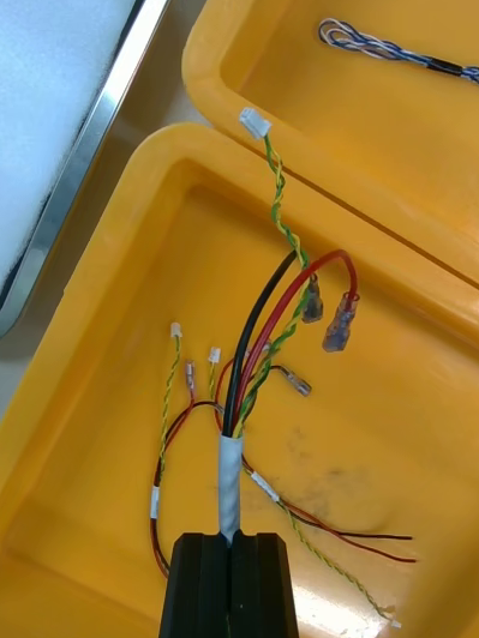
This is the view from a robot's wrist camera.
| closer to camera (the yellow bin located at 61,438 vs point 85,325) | point 85,325 |
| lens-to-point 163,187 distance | 20.5 centimetres |
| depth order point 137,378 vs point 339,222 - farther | point 137,378 |
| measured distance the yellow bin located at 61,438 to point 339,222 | 20.9 centimetres |
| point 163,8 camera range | 21.8 centimetres |
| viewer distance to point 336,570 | 30.7 centimetres |
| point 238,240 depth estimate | 26.7 centimetres |
